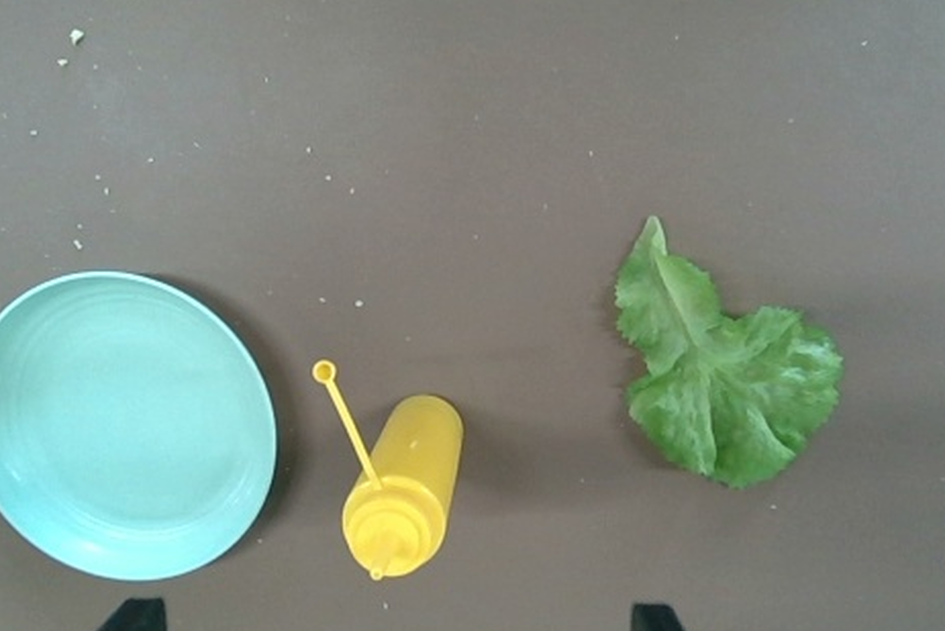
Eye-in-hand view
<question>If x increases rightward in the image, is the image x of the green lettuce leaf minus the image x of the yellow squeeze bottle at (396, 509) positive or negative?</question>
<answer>positive</answer>
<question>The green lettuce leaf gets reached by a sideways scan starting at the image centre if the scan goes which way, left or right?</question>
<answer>right</answer>
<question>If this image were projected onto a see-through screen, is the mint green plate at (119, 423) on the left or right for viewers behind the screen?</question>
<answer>right</answer>
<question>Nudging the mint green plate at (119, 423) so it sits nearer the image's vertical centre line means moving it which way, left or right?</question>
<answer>right</answer>
